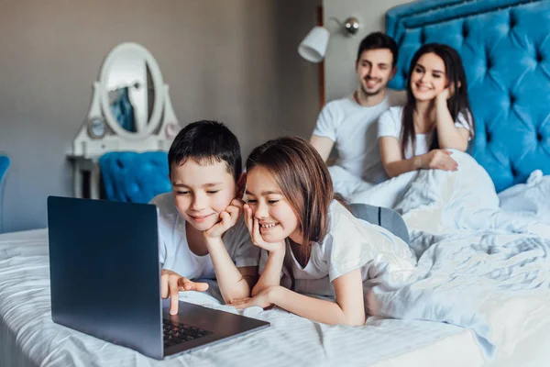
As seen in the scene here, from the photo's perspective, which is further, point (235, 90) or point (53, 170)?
point (235, 90)

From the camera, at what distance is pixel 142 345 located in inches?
33.2

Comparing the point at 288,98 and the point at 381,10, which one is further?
the point at 288,98

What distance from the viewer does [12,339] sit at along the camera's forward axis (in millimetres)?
1027

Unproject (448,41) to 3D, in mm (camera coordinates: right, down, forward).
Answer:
(746, -608, 2400)

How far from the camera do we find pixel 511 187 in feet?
6.79

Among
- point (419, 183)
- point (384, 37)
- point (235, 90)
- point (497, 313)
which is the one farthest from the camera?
point (235, 90)

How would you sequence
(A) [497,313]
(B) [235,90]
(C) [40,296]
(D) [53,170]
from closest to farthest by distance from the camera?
(A) [497,313] → (C) [40,296] → (D) [53,170] → (B) [235,90]

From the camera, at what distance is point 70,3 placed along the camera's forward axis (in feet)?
11.3

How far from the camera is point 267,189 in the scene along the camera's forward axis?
110 cm

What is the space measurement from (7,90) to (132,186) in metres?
1.00

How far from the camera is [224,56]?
4.14 metres

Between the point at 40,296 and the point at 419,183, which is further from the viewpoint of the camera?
the point at 419,183

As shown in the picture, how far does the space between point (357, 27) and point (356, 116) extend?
2.21ft

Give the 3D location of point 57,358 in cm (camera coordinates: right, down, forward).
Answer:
(-33, 27, 86)

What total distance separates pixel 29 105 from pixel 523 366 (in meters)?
3.11

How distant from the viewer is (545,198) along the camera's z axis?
6.14ft

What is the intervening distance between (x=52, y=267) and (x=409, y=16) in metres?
2.07

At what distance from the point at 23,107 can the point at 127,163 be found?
2.70 feet

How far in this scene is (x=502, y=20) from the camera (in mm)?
2242

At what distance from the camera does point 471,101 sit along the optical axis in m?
2.30

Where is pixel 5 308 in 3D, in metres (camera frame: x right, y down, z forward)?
(-0.55, 0.25, 1.14)

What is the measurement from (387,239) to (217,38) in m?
3.06
